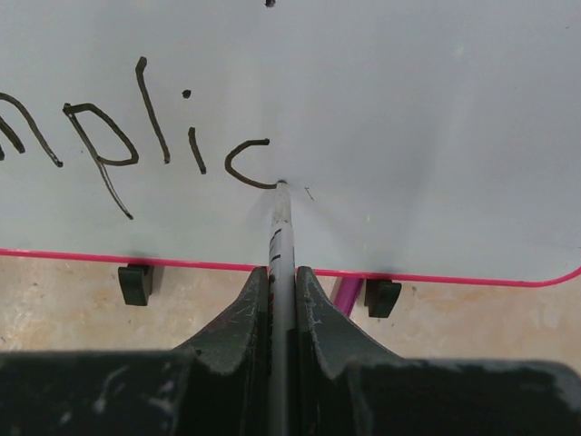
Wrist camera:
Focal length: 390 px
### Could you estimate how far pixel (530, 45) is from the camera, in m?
Pixel (530, 45) has a depth from the camera of 0.140 m.

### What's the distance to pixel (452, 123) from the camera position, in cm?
Relative to the camera, pixel (452, 123) sits at a depth of 16.4 cm.

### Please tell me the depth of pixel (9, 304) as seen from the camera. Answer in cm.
The camera sees pixel (9, 304) at a depth of 24.8 cm.

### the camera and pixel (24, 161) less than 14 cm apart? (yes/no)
no

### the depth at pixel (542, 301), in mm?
The camera is separated from pixel (542, 301) by 274 mm.

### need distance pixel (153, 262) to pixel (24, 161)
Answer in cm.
A straight line from pixel (153, 262) to pixel (24, 161) would be 8.6 cm long.

